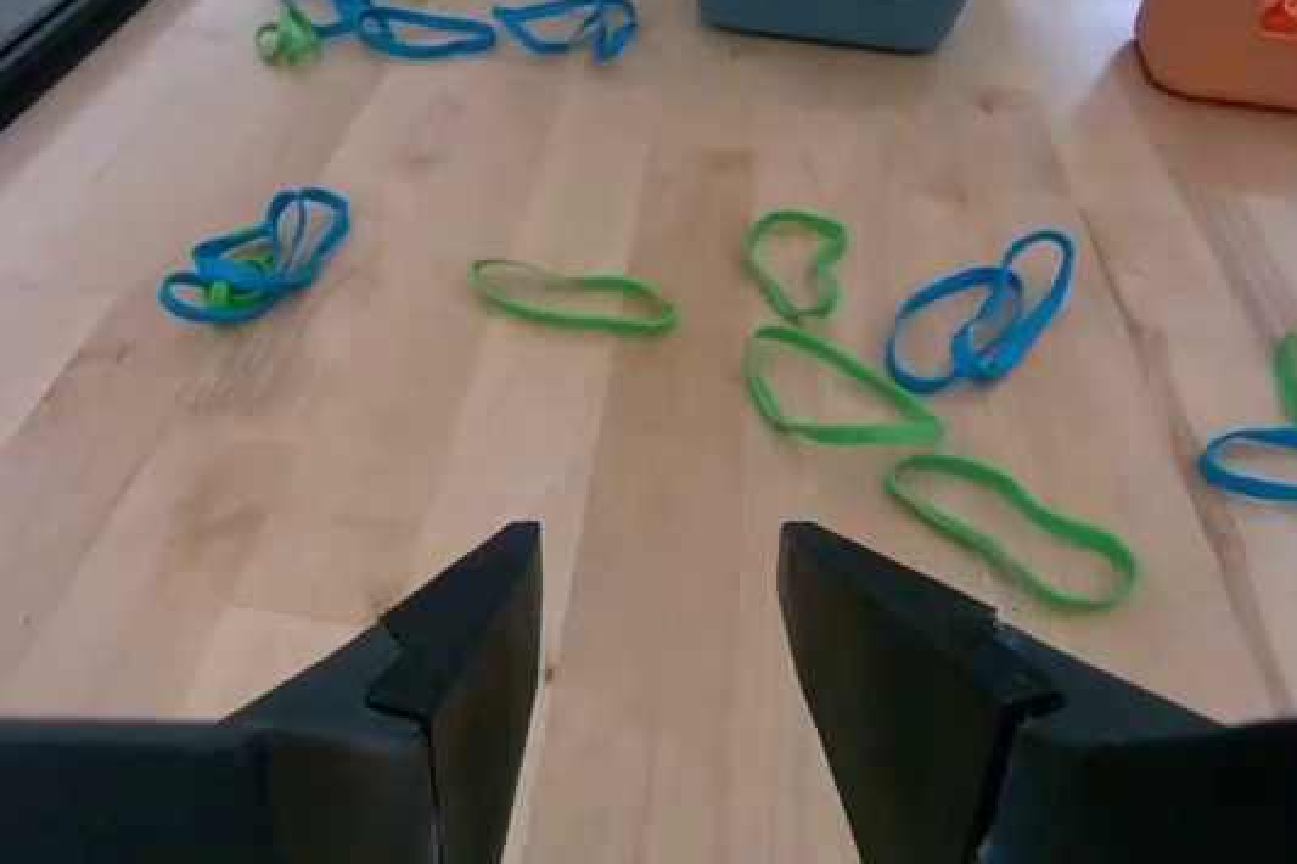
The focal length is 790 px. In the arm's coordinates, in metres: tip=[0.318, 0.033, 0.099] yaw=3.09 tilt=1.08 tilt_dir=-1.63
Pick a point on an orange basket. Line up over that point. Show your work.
Orange basket: pixel (1242, 45)
Spot straight below the gripper: (625, 806)
Offset right in the image ~ 0.294 m
Offset up in the image ~ 0.321 m
Image right, in the arm's axes = (cos(yaw), sin(yaw)) = (cos(3.09), sin(3.09)) = (-0.999, 0.052)
Image up, in the arm's axes = (-sin(yaw), cos(yaw)) = (-0.052, -0.999)
Move = offset right * image right + offset up * image up = 0.294 * (-0.999, 0.052) + 0.321 * (-0.052, -0.999) = (-0.310, -0.305) m
New position = tip + move = (0.318, 0.033) + (-0.310, -0.305) = (0.008, -0.272) m
Length of the move = sqrt((-0.310)**2 + (-0.305)**2) = 0.435 m
Lined up already (within 0.02 m)? 0.435 >= 0.02, so no
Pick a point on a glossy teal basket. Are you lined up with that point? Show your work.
Glossy teal basket: pixel (906, 25)
Spot straight below the gripper: (625, 806)
Offset right in the image ~ 0.152 m
Offset up in the image ~ 0.368 m
Image right, in the arm's axes = (cos(yaw), sin(yaw)) = (cos(3.09), sin(3.09)) = (-0.999, 0.052)
Image up, in the arm's axes = (-sin(yaw), cos(yaw)) = (-0.052, -0.999)
Move = offset right * image right + offset up * image up = 0.152 * (-0.999, 0.052) + 0.368 * (-0.052, -0.999) = (-0.171, -0.360) m
New position = tip + move = (0.318, 0.033) + (-0.171, -0.360) = (0.147, -0.327) m
Length of the move = sqrt((-0.171)**2 + (-0.360)**2) = 0.399 m
Lined up (within 0.02 m)? 0.399 >= 0.02, so no
